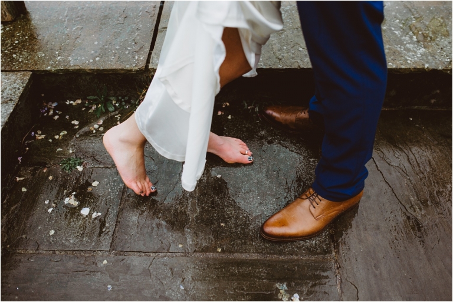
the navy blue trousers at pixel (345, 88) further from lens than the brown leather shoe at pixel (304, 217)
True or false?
false
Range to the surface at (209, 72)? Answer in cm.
about 83.4cm
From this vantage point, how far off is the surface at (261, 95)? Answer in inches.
about 60.4in
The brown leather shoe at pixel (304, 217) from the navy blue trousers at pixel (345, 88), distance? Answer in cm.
about 46.2cm
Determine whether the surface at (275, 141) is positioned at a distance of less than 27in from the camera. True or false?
false
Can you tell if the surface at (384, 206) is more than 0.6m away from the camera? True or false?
true
